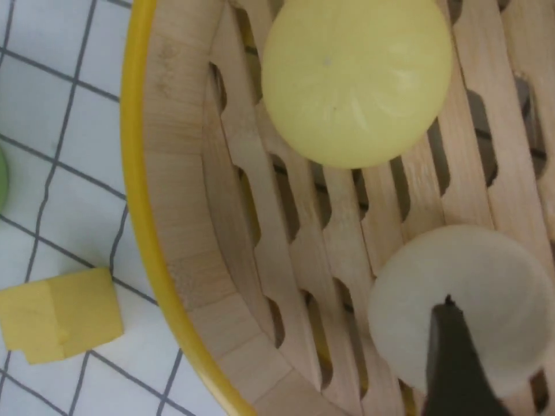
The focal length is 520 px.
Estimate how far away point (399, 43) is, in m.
0.142
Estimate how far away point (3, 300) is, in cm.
23.8
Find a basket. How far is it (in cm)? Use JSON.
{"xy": [270, 231], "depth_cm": 19.4}
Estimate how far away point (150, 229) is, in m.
0.173
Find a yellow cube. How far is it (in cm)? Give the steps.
Pixel: (57, 311)
Opposite edges: (50, 278), (69, 357)
Span in the image = sqrt((69 - 50)**2 + (357 - 278)**2) = 81 px
Actual span ~ 3.5 cm
Depth = focal length * actual span / span in the image = 520 * 3.5 / 81 = 22.5 cm
